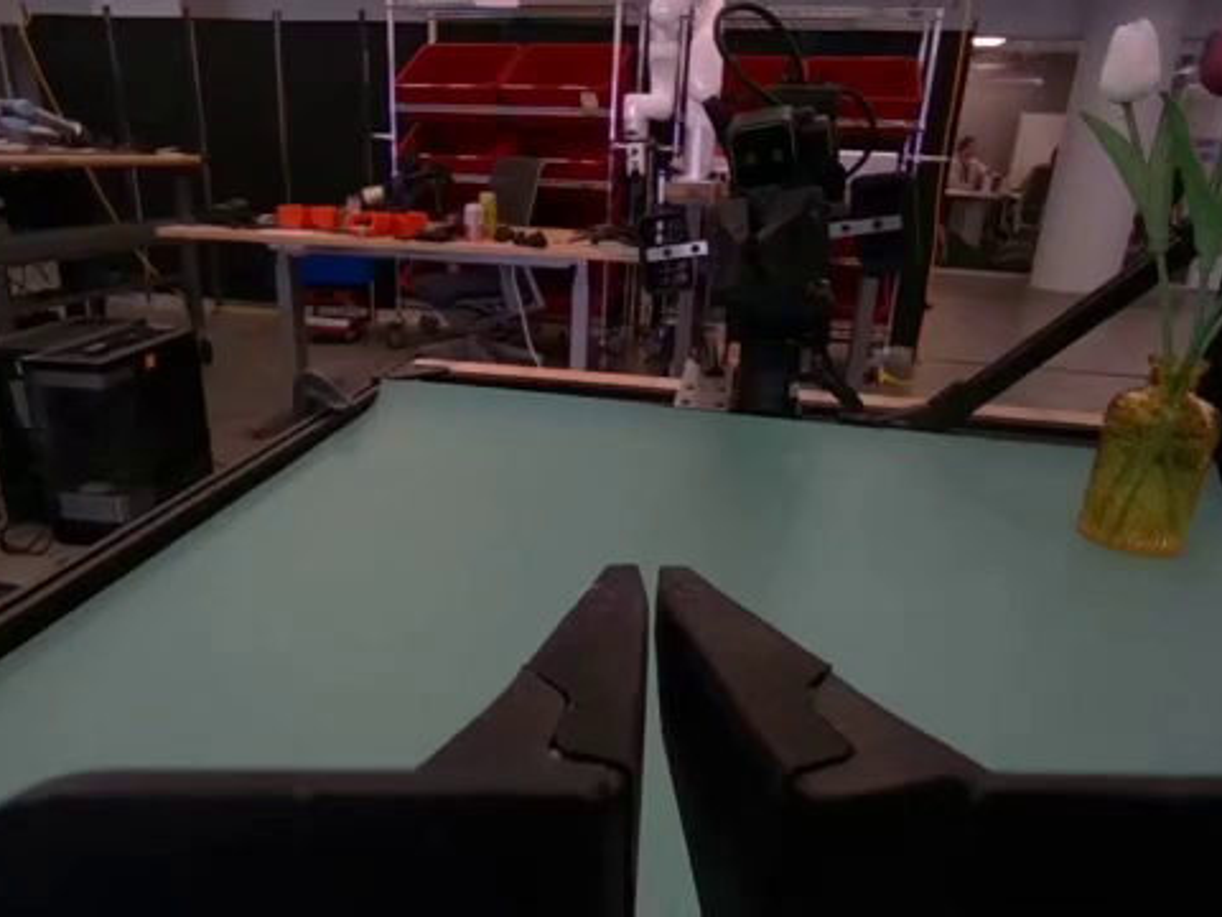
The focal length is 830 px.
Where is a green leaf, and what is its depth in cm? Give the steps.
Pixel: (1207, 215)
Edge pixels: (1175, 101), (1220, 252)
Size in pixels = √((1220 - 1175)² + (252 - 101)²) = 158 px
Actual size ≈ 9.8 cm
Depth = focal length · actual size / size in pixels = 830 · 9.8 / 158 = 51.5 cm
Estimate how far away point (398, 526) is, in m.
0.539
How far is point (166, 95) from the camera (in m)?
4.681
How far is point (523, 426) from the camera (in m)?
0.725
